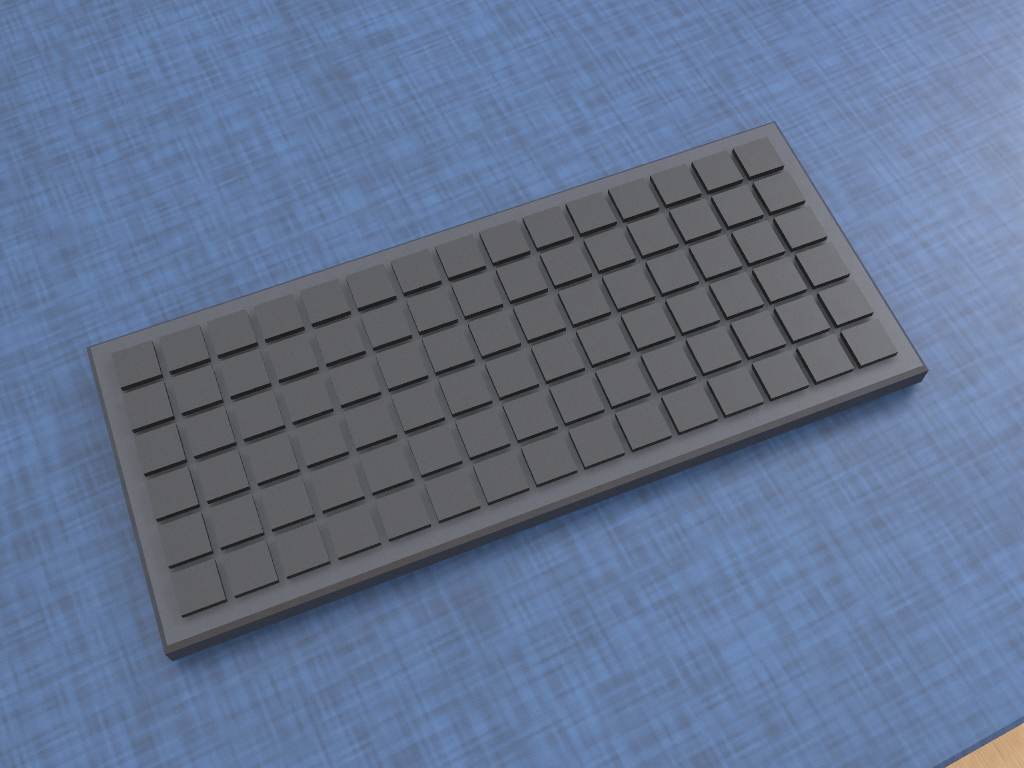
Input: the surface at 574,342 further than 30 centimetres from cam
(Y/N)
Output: Y
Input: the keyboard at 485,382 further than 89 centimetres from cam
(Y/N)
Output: N
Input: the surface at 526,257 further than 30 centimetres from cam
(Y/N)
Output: Y
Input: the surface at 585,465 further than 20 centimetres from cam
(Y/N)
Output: Y
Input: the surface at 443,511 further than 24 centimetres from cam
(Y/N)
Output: Y
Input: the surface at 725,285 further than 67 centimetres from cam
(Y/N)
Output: N
